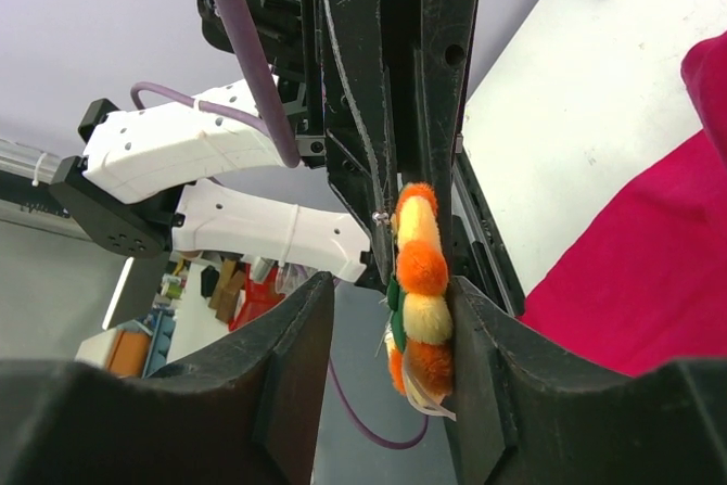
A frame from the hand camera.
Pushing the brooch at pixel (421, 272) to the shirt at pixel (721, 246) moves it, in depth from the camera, farther
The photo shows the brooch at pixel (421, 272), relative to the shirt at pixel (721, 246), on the left.
